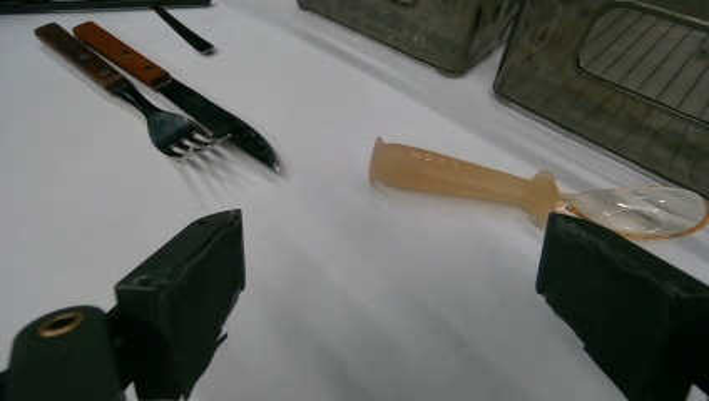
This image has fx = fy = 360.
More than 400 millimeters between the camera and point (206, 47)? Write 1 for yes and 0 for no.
0
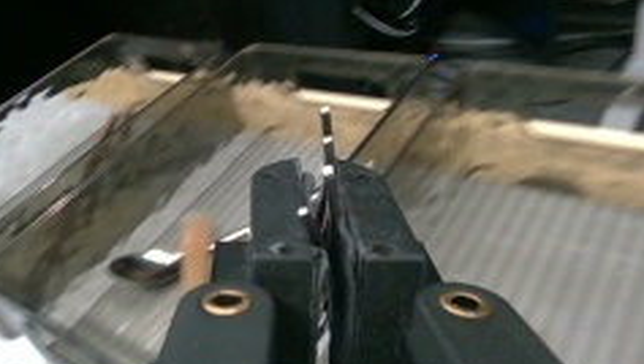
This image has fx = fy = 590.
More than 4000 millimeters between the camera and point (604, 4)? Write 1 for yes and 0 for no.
0
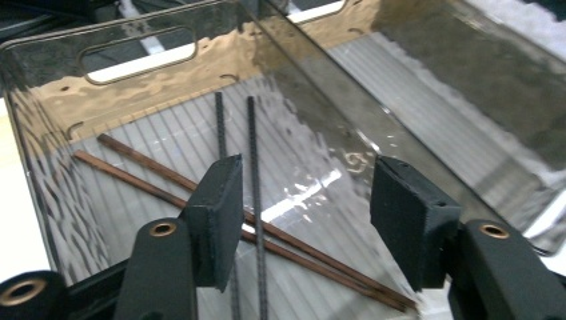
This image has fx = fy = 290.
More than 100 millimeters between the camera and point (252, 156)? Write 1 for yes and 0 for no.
1
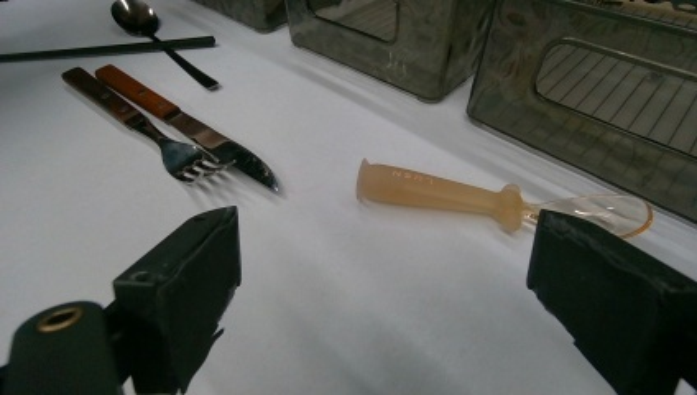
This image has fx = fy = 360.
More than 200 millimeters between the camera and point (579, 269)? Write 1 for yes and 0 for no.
0
